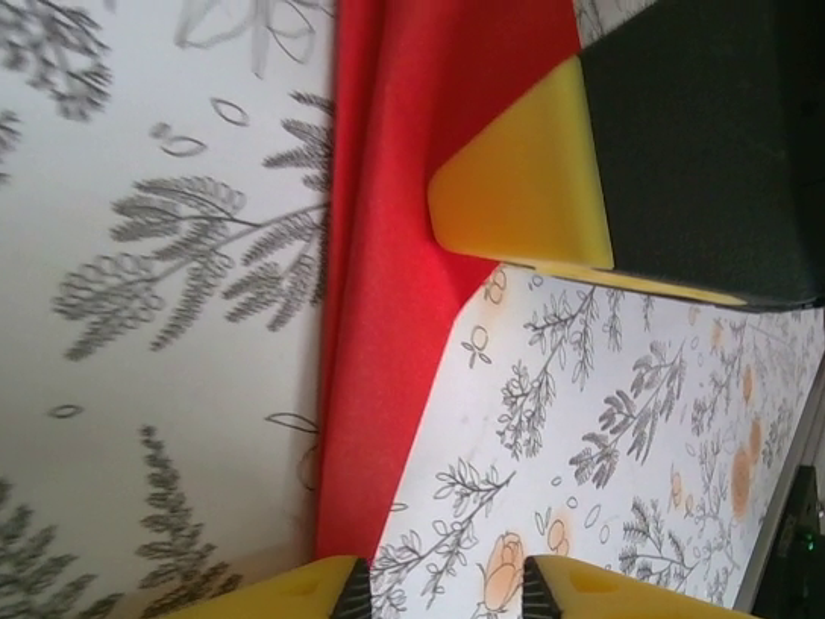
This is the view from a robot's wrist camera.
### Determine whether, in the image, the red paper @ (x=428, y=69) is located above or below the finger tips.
In the image, the red paper @ (x=428, y=69) is above the finger tips.

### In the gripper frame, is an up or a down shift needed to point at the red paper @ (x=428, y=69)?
It's up.

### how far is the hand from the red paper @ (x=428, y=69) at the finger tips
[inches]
Close to 4 in.

